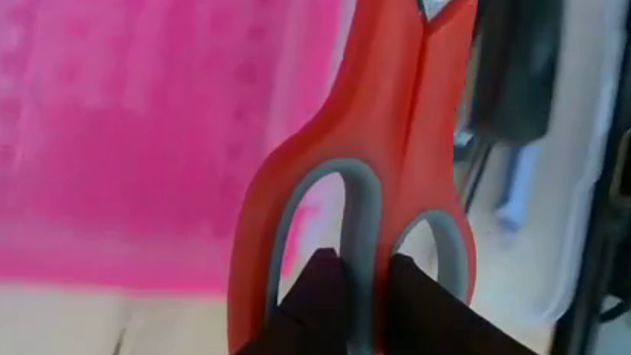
Q1. the camera and the scissors seen at (x=357, y=204) less than 200 mm apart? Format: JSON
A1. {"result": true}

Q2. Which one is closer up, point (x=247, y=136) or point (x=444, y=322)? Format: JSON
A2. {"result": "point (x=444, y=322)"}

Q3. How far off is point (x=250, y=285) from whoever took this picture in mm? Format: JSON
A3. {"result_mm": 84}

Q4. Work out how far point (x=328, y=2) is from the camera's viewpoint. Give it in mm. Format: JSON
A4. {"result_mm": 216}

Q5. Using depth, how far is point (x=325, y=65) from the scissors seen at (x=357, y=204) in mm? Format: JSON
A5. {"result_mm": 134}

Q6. i need the depth for point (x=325, y=65)
Give it in mm. Format: JSON
A6. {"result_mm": 215}

Q7. Need depth of point (x=167, y=340) from the camera. Give it in mm. Format: JSON
A7. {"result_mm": 213}

